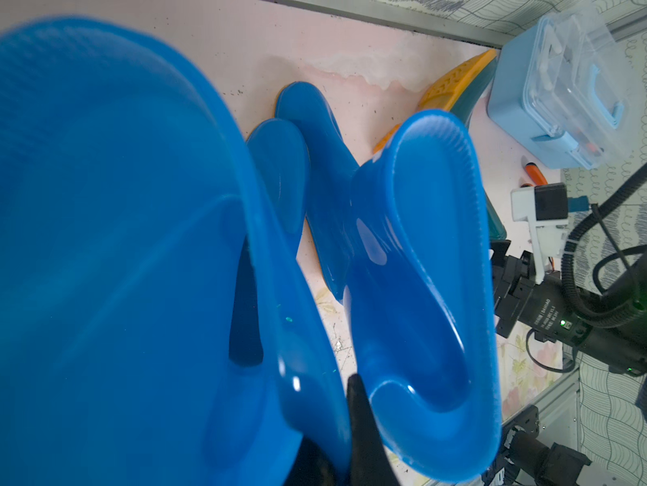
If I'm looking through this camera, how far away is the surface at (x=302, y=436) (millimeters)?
74 millimeters.

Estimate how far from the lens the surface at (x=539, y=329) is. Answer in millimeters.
265 millimeters.

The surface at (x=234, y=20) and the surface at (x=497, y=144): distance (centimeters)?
46.9 centimeters.

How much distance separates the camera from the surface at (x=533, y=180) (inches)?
20.9 inches.

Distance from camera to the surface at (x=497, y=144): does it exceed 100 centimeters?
No.

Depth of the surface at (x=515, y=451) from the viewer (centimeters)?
53.9 centimeters.

